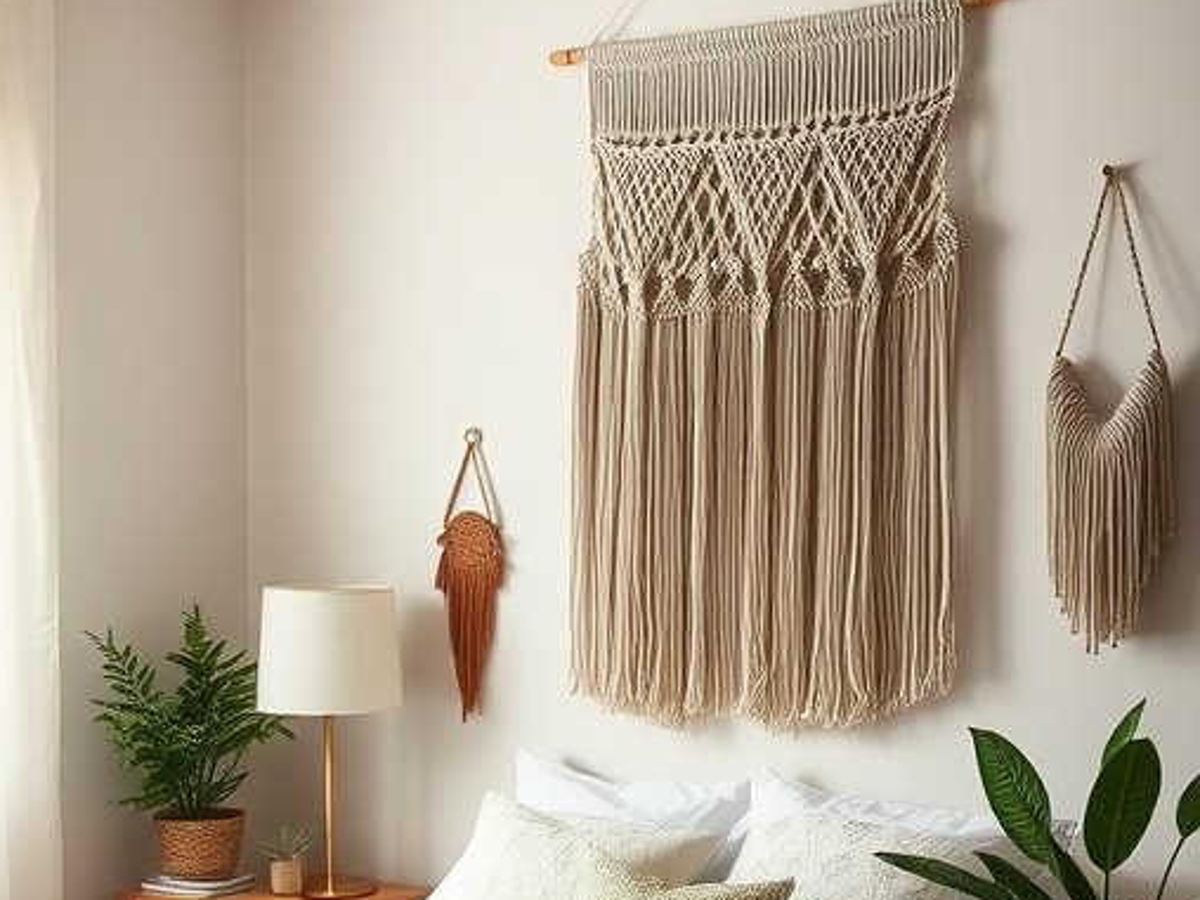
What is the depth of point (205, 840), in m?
5.27
